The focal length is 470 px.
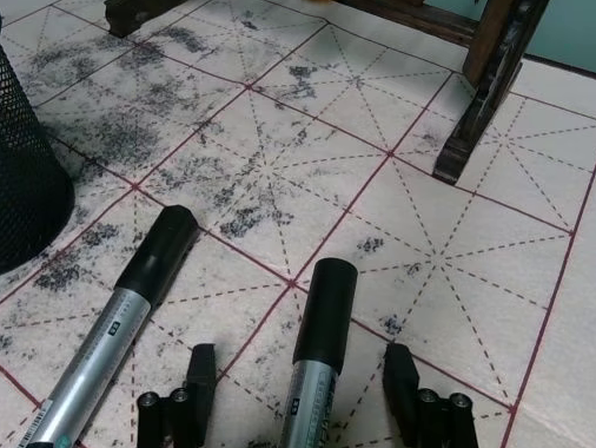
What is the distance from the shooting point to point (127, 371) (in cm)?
18.7

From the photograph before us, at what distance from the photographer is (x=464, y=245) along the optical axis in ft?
0.758

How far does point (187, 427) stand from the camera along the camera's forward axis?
131 millimetres

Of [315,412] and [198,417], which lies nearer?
[198,417]

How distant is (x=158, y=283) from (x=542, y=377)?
0.163 metres

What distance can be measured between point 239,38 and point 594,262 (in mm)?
265

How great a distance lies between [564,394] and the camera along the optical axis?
0.187 m

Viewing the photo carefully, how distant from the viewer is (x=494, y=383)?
0.189 meters

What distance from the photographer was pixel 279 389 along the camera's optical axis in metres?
0.185

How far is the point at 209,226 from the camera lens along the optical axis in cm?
23.3

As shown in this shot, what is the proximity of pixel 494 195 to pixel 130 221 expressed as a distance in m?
0.192

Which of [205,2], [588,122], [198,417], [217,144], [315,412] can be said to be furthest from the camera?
[205,2]

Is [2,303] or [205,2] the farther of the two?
[205,2]

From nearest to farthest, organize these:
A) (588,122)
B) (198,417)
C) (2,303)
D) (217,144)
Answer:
(198,417), (2,303), (217,144), (588,122)

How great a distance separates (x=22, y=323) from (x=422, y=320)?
0.571 ft

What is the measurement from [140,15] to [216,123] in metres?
0.135

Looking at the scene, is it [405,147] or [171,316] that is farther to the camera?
[405,147]

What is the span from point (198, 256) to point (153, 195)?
0.048 meters

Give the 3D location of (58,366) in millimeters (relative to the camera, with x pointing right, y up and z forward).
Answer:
(-98, -58, 186)

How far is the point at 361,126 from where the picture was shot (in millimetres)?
282

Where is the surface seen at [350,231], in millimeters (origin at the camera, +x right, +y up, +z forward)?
(26, -4, 234)

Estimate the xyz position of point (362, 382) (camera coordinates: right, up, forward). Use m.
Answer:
(0.026, -0.064, 0.189)

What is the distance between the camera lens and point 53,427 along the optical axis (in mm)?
159
